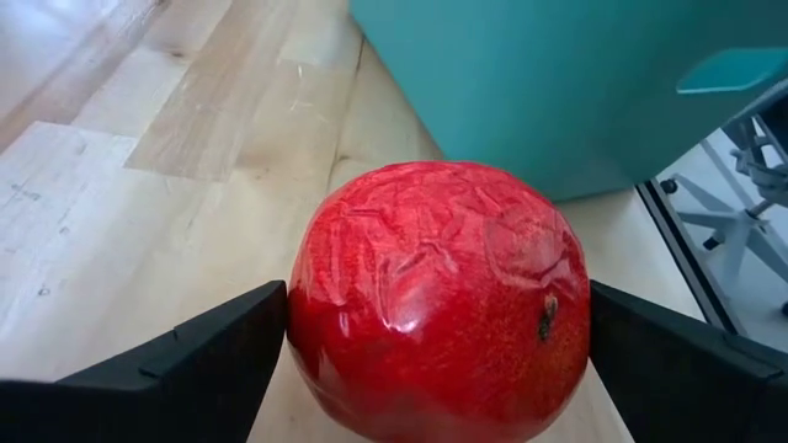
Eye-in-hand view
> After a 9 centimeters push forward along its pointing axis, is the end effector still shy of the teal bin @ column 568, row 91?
No.
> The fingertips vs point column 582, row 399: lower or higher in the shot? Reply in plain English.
The fingertips are higher in the shot.
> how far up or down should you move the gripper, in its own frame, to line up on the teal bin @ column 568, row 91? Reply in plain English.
Approximately 5.2 centimeters up.
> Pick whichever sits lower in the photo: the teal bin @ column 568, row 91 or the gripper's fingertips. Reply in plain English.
The gripper's fingertips are lower in the photo.
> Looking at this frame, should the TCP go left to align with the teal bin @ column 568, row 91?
No.
